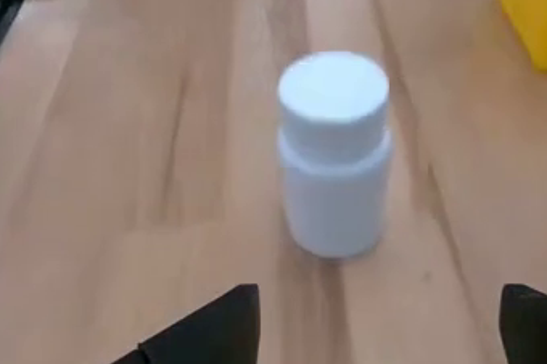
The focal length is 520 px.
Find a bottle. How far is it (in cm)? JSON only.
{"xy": [333, 84], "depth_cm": 17.0}
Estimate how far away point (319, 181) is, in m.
0.175
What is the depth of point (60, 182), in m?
0.239
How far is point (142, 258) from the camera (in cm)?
21.2
